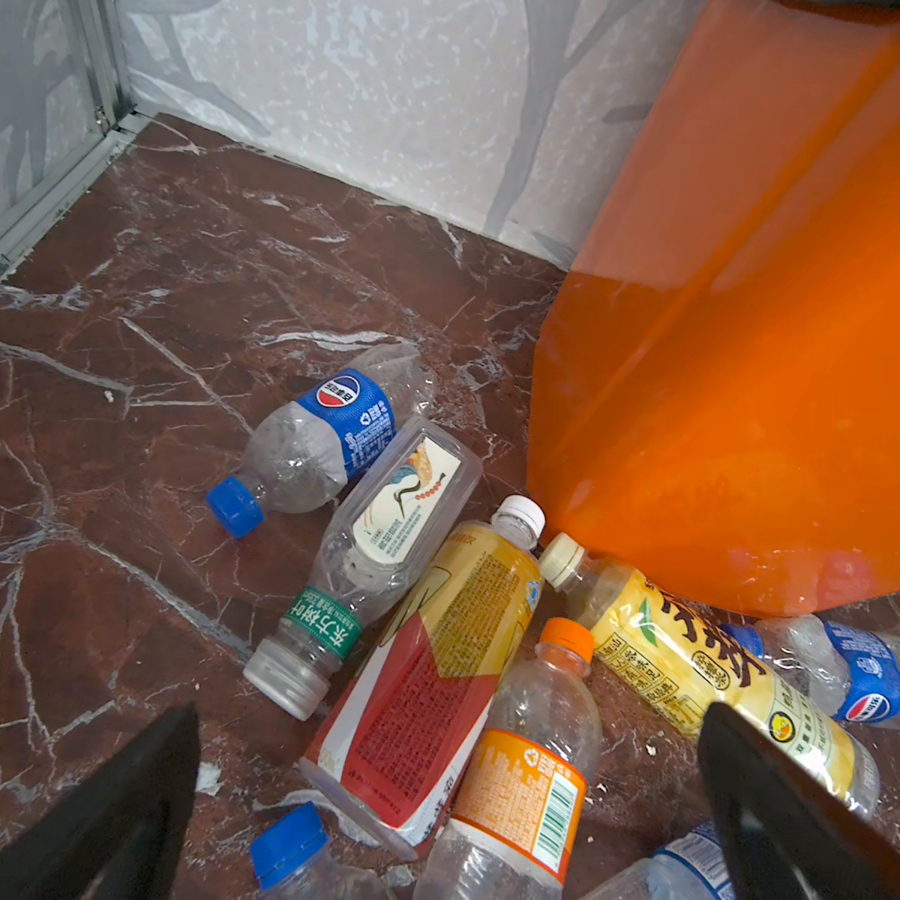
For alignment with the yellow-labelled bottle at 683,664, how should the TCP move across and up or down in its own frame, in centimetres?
13.7 to the right, then 14.3 down
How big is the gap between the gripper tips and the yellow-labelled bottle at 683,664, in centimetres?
24.4
